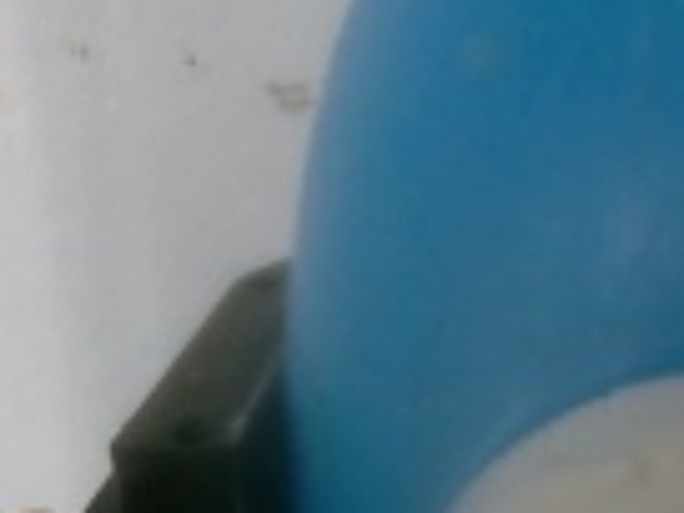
Prompt: Camera-to-pixel (72,445) range? Give it in inches.
Response: It's about 9.9 inches away.

Prompt: Camera-to-pixel (319,72) range? Give it in inches.
Response: It's about 8.9 inches away.

Prompt: Camera-to-pixel (123,374) range? Give it in inches.
Response: It's about 9.7 inches away.

Prompt: Camera-to-pixel (118,218) range? Give it in inches.
Response: It's about 9.4 inches away.

Prompt: Camera-to-pixel (118,384) range? Give it in inches.
Response: It's about 9.7 inches away.

Prompt: Camera-to-pixel (243,7) range? Give it in inches.
Response: It's about 8.9 inches away.

Prompt: How much distance separates the camera from pixel (178,118)? Give it in inches.
Response: About 9.2 inches.

Prompt: Taking depth into account, what's the distance between pixel (178,118) and pixel (243,7)? Give it in inches.
Response: Around 1.0 inches, point to point.

